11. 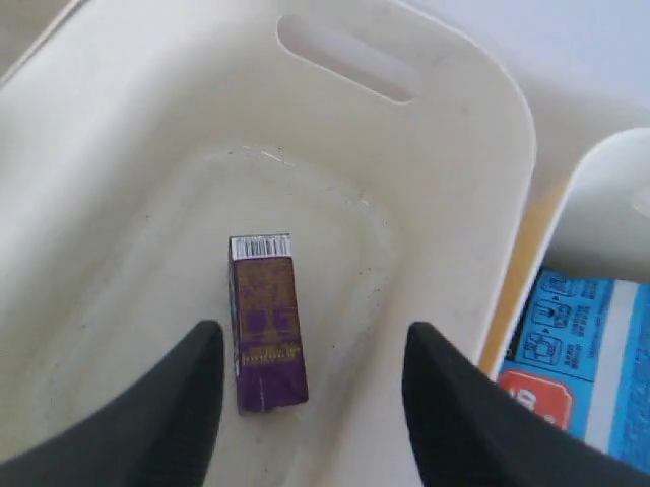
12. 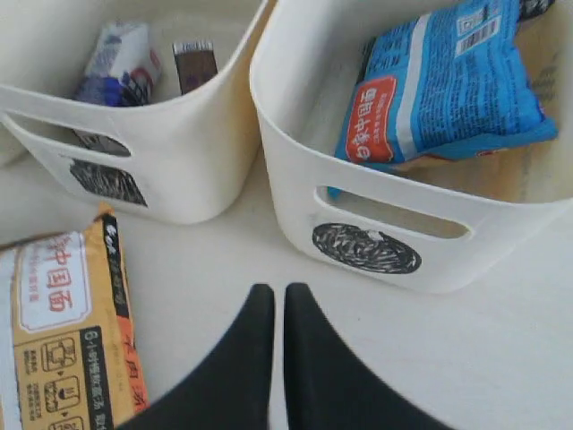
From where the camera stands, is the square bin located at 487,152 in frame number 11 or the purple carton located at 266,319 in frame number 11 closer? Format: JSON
{"estimate": "square bin"}

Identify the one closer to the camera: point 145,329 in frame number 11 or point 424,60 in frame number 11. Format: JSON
{"estimate": "point 424,60 in frame number 11"}

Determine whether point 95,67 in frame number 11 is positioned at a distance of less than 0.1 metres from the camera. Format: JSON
{"estimate": false}

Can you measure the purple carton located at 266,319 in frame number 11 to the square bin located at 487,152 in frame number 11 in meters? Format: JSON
{"estimate_m": 0.125}

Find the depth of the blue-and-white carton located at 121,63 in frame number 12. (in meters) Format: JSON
{"estimate_m": 0.367}

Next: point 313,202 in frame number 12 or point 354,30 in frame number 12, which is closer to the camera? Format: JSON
{"estimate": "point 313,202 in frame number 12"}

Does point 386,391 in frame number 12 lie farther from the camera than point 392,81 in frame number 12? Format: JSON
{"estimate": false}

